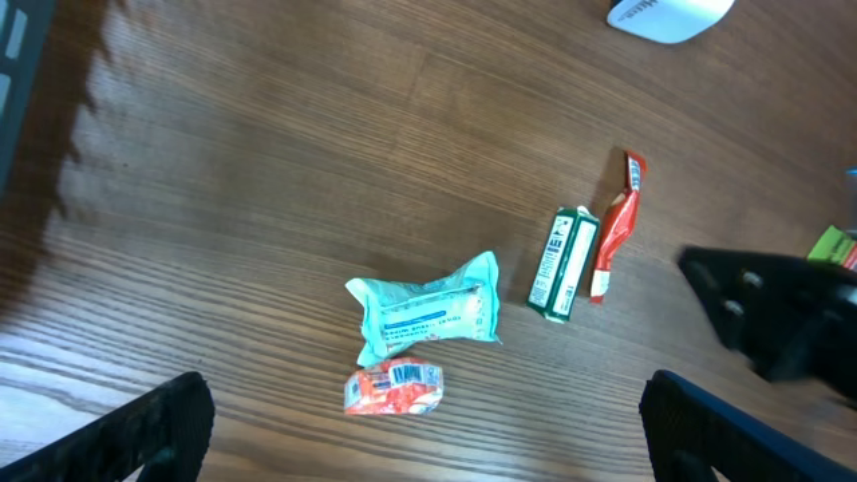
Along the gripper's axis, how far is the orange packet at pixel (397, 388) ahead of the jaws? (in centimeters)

17.6 centimetres

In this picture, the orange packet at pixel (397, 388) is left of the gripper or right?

Left

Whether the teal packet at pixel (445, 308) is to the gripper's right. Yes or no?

Yes

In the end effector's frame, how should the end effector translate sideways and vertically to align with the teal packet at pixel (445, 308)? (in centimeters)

Right: 1.2 centimetres / down: 12.2 centimetres

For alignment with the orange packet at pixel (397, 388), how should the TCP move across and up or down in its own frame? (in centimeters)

Left: 2.5 centimetres / down: 17.3 centimetres

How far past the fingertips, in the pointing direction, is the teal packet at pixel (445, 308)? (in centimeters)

20.8 centimetres

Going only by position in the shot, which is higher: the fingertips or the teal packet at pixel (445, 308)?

The teal packet at pixel (445, 308)

